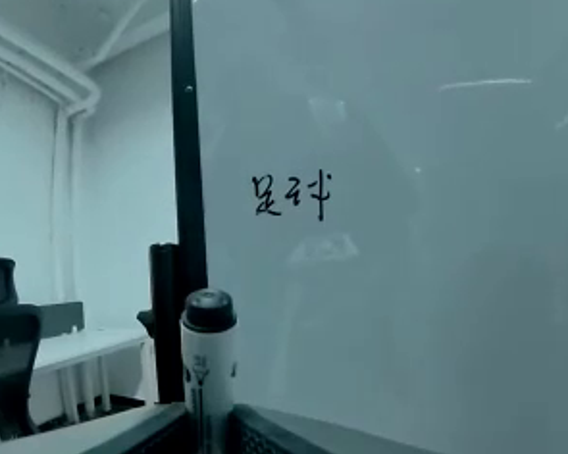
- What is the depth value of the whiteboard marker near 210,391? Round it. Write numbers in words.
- Three inches.
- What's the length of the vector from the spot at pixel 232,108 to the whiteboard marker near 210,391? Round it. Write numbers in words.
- Seven inches.
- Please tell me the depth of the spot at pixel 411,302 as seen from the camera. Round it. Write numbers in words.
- Six inches.
